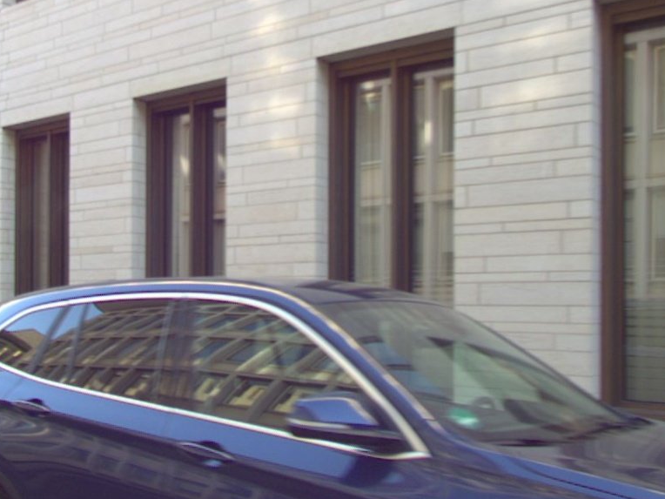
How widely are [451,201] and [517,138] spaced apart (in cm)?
108

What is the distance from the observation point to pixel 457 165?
7867 millimetres

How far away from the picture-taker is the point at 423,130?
8.00 meters

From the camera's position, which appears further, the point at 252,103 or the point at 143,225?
the point at 143,225

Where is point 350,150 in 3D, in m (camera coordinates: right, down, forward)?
(0.14, -0.89, 8.18)

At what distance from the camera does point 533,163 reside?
685cm

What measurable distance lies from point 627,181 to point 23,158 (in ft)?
23.7

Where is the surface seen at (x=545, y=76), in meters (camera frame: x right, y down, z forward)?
(1.55, -1.24, 6.81)

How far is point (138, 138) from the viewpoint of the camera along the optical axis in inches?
366

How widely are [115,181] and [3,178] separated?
2140 mm

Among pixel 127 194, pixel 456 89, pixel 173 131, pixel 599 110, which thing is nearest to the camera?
pixel 599 110

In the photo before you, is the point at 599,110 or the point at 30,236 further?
the point at 30,236

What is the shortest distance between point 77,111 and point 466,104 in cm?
449

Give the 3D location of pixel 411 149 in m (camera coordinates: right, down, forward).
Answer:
(0.66, -0.85, 7.83)

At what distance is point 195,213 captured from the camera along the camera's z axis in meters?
9.02

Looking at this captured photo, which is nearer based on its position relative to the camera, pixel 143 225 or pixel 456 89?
pixel 456 89

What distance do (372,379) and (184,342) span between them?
54.8 inches

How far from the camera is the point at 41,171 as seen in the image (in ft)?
35.8

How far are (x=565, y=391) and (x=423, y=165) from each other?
15.2 ft

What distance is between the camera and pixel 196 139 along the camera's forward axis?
9.07m

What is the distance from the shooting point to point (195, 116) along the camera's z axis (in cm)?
904

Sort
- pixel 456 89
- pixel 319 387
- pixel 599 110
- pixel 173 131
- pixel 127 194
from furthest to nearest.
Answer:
pixel 173 131 > pixel 127 194 > pixel 456 89 > pixel 599 110 > pixel 319 387

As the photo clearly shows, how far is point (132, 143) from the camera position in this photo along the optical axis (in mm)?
9273
